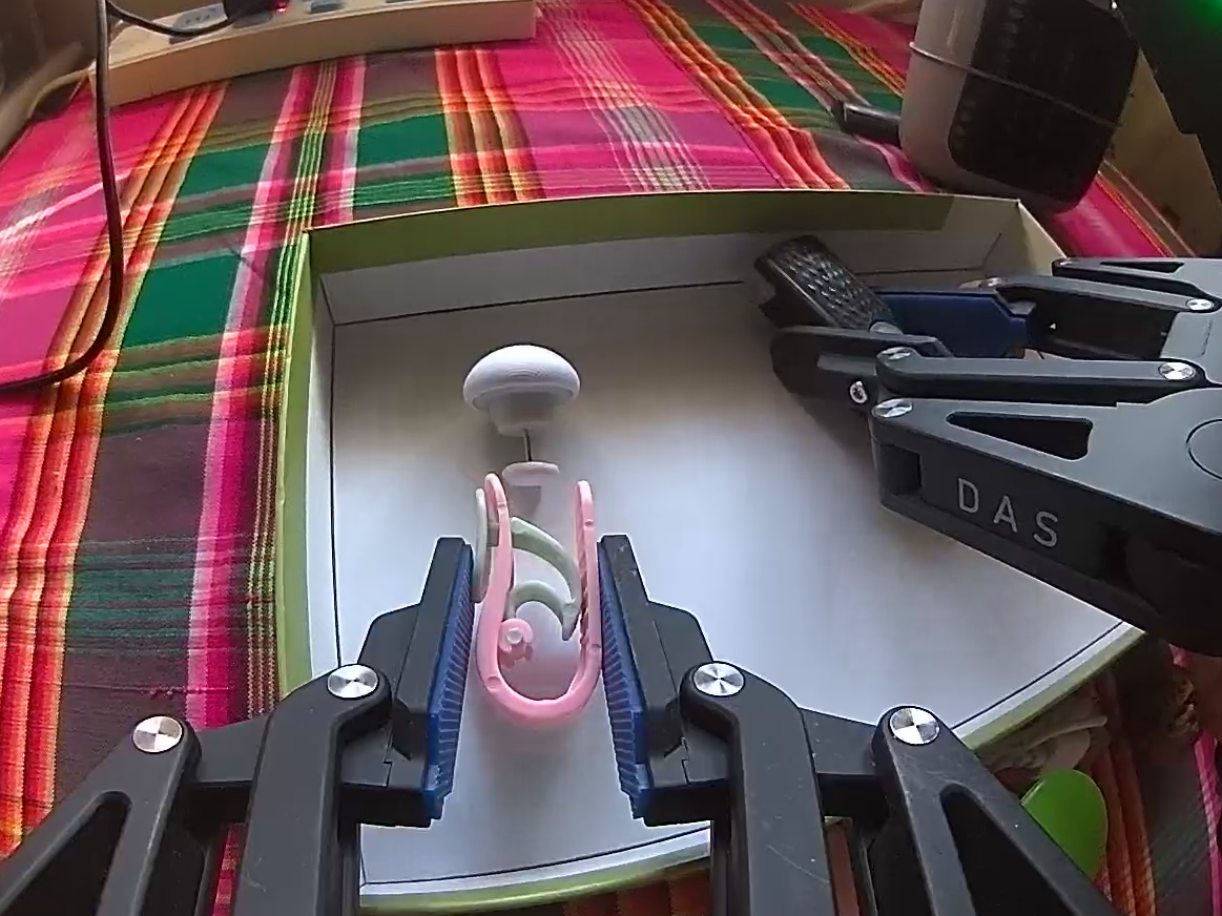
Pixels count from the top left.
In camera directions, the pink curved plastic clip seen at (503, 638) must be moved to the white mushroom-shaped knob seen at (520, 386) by 3 millimetres to the right, 44 millimetres up and 32 millimetres forward.
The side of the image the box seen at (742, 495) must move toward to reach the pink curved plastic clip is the left.
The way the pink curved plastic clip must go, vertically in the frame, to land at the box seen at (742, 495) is up.
